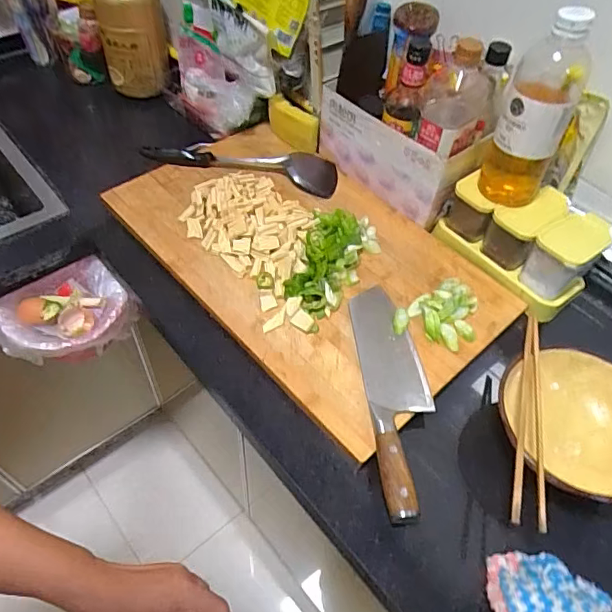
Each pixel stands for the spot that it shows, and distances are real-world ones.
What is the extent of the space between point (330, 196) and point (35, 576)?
60.1cm

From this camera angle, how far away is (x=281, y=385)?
0.609m

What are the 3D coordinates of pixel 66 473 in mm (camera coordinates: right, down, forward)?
(-577, 404, 1232)

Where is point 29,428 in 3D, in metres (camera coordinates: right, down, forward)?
(-0.724, 0.321, 1.335)

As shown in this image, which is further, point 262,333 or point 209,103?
point 209,103

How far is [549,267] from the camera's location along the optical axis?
667mm

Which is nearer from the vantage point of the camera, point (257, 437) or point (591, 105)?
point (257, 437)

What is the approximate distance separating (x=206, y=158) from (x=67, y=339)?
0.348 meters

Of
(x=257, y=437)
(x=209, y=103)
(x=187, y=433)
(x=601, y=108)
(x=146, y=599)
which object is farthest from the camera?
(x=187, y=433)

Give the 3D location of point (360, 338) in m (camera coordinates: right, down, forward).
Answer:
(0.070, 0.041, 0.658)

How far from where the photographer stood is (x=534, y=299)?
695 mm

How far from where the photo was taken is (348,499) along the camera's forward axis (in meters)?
0.549

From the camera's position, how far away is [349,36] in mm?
764

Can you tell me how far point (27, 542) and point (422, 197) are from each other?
24.62 inches

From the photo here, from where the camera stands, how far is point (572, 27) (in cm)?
55.2

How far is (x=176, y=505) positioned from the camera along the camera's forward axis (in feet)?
4.004

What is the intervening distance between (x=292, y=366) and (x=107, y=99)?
0.680 meters

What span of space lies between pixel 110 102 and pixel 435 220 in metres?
0.646

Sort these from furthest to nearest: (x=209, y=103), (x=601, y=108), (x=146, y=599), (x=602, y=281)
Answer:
1. (x=209, y=103)
2. (x=602, y=281)
3. (x=601, y=108)
4. (x=146, y=599)

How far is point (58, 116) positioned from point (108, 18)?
0.241m

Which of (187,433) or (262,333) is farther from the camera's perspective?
(187,433)

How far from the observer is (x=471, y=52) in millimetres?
614

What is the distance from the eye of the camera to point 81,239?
0.749 m
